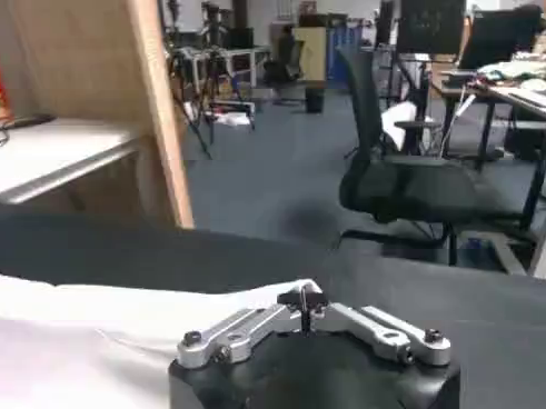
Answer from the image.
(1) Camera-to-spot at pixel (270,215) range?
A) 144.0 cm
B) 246.9 cm
C) 84.0 cm
D) 423.2 cm
Solution: B)
(2) Which sits further from the lens, the spot at pixel (109,148) or the T-shirt near (92,322)?
A) the spot at pixel (109,148)
B) the T-shirt near (92,322)
Solution: A)
(3) Find the distance between the black tabletop near (504,311) and the camera.
A) 34.4 cm
B) 21.6 cm
Solution: A)
(4) Give me the range from the camera to the spot at pixel (418,233).
A) 129.3 cm
B) 79.2 cm
C) 211.1 cm
D) 48.5 cm
Solution: C)
(5) How much farther from the viewer is the spot at pixel (255,170) than the spot at pixel (535,389)?
A) 296.0 cm
B) 180.2 cm
Solution: A)
